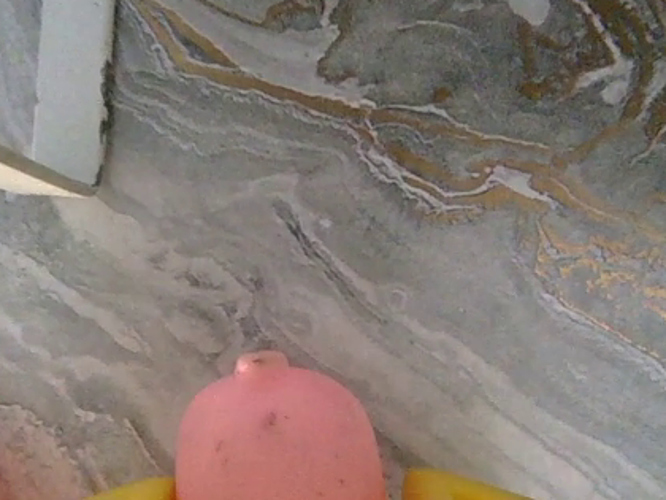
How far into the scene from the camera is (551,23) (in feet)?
0.346

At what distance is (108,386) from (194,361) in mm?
15

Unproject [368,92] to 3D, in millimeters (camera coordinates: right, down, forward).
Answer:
(6, -26, 104)

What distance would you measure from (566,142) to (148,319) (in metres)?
0.075

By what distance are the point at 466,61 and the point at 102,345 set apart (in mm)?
77

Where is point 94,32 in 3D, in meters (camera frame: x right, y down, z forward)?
(-0.039, -0.036, 0.100)

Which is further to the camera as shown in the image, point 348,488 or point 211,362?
point 211,362

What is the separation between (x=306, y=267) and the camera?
0.337 feet

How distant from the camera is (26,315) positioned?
10.1cm

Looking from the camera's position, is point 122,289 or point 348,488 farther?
point 122,289

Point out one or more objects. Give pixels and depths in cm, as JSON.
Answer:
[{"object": "pink pig", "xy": [276, 443], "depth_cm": 7.6}, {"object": "marbled grey table", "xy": [524, 207], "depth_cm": 10.5}]

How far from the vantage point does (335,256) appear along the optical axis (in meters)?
0.103

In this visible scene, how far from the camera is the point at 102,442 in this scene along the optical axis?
0.101m

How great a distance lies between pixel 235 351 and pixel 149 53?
0.052 metres

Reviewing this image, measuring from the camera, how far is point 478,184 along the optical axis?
104 mm

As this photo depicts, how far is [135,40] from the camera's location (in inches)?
4.04

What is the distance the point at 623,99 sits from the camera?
106 mm
